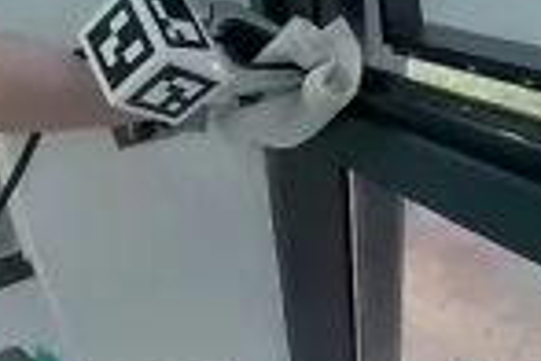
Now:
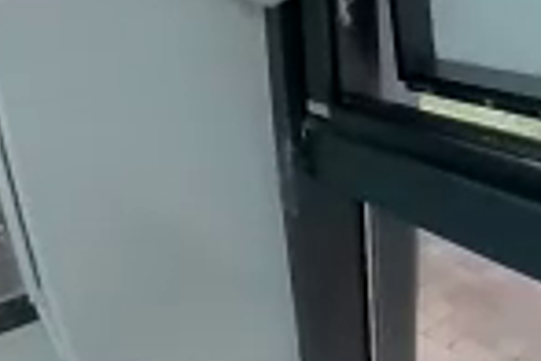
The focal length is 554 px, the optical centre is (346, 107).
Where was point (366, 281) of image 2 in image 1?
[350, 248]
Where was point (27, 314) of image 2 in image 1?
[22, 271]
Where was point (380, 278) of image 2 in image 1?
[365, 245]
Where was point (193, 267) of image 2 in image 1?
[176, 229]
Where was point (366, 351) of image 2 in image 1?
[350, 312]
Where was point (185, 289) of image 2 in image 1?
[169, 250]
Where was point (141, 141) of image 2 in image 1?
hidden
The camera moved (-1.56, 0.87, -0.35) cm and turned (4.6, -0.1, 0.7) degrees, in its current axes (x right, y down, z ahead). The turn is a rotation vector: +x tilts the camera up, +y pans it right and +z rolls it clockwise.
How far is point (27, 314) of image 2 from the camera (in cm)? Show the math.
Match in image 1: (22, 271)
Lens distortion: too large to triangulate
Estimated depth ≈ 154.7 cm
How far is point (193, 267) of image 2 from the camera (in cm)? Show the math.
Match in image 1: (176, 229)
Lens distortion: too large to triangulate
Estimated depth ≈ 54.2 cm
